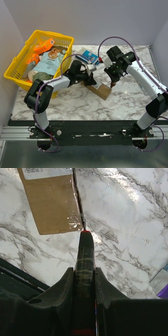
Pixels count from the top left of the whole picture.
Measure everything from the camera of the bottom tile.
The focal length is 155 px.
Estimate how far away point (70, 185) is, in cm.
21.0
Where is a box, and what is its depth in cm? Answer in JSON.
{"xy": [54, 202], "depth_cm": 21.9}
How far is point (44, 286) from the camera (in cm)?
40.9
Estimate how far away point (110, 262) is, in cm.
37.8
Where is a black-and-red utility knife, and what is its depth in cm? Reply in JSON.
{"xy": [85, 249], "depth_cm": 15.6}
